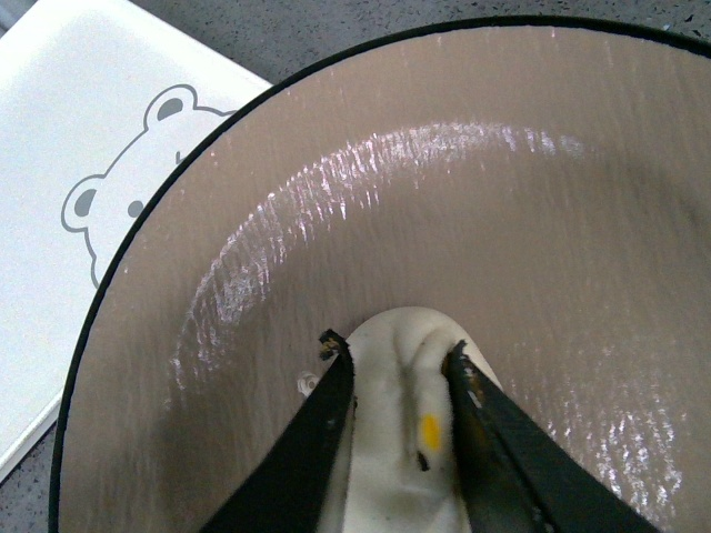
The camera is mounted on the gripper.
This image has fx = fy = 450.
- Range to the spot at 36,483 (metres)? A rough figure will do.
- 0.19 m.
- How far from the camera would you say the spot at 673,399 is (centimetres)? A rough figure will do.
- 11 cm.
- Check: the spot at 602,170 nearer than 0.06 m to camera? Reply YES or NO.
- NO.
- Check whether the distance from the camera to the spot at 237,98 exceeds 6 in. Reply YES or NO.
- YES.
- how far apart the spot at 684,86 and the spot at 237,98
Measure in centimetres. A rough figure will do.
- 20 cm.
